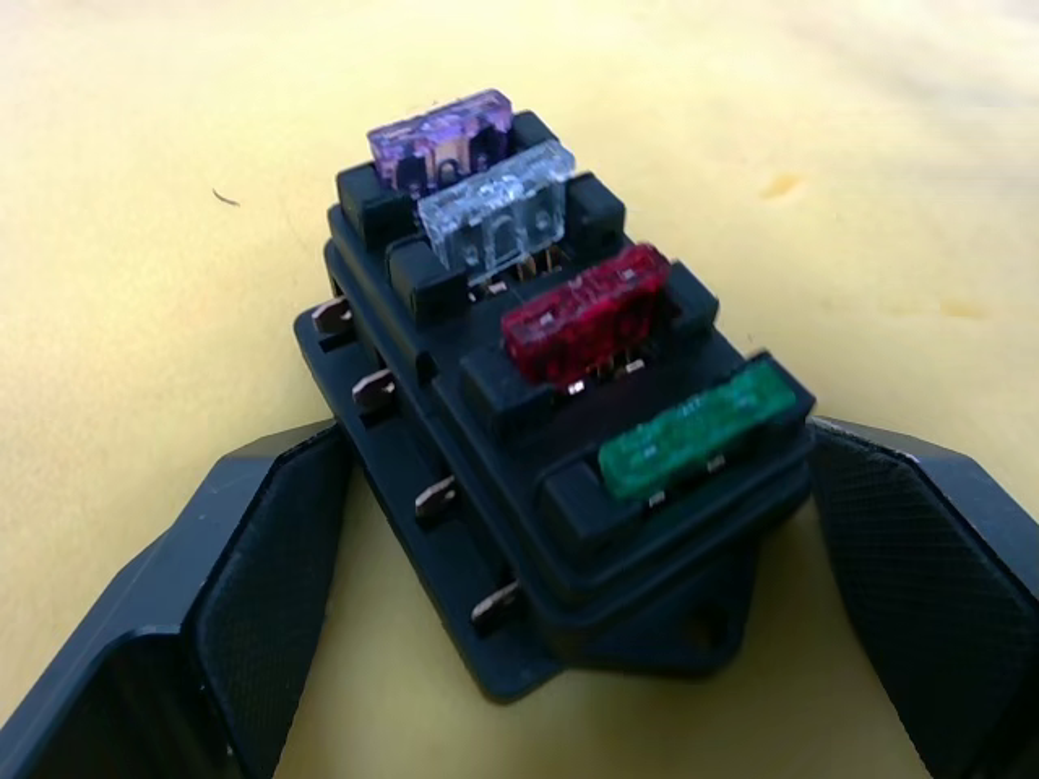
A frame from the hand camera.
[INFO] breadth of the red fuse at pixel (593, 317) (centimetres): 1.1
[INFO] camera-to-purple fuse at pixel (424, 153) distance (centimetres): 8.9
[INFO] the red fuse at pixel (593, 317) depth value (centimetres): 7.6
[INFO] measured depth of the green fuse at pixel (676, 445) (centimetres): 6.9
